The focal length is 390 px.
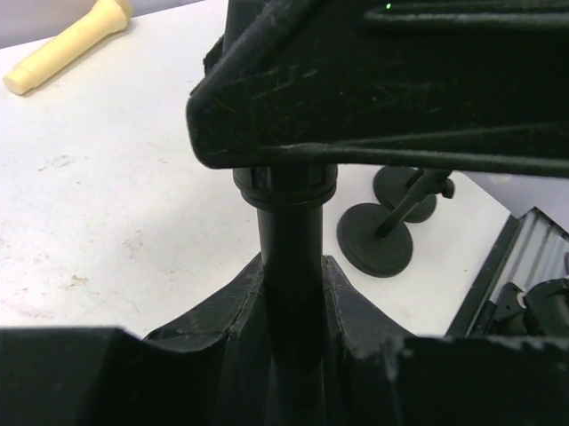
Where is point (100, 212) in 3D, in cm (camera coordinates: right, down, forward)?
(-21.2, 0.0, 46.0)

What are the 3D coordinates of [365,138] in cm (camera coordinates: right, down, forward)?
(1.4, -1.3, 6.6)

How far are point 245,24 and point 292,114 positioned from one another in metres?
0.021

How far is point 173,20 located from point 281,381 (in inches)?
28.89

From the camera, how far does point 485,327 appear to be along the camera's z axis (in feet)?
1.674

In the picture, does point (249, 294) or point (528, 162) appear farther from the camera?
point (249, 294)

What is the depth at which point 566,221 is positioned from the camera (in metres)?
0.667

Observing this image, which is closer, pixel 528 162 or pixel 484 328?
pixel 528 162

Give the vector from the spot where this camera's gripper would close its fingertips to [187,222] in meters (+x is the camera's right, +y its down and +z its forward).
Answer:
(-0.124, -0.007, 0.334)

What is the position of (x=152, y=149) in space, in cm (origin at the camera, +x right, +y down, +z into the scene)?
(-17.6, -8.5, 53.1)

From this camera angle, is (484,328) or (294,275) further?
(484,328)

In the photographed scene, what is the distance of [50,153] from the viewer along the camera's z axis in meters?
0.484

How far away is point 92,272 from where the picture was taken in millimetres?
420

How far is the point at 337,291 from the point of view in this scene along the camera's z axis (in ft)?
0.330

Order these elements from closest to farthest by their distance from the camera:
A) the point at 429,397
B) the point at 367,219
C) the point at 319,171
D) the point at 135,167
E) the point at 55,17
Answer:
the point at 429,397, the point at 319,171, the point at 135,167, the point at 367,219, the point at 55,17

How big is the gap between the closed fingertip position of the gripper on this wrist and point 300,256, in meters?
0.052

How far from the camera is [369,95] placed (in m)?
0.062

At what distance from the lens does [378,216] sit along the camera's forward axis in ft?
1.817

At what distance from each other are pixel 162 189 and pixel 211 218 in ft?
0.237

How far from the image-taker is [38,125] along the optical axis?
19.77 inches

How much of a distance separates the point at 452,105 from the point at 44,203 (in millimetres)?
488

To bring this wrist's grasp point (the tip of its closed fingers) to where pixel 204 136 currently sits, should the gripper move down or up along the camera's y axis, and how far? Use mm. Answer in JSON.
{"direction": "up", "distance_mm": 33}

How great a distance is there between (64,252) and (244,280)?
15.19 inches

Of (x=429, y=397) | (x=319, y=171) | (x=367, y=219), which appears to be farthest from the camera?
(x=367, y=219)

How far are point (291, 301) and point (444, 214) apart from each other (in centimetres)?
58.0

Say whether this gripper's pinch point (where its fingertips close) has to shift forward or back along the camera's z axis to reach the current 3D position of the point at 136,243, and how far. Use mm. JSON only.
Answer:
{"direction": "forward", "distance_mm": 302}

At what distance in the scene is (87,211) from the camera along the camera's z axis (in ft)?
1.499
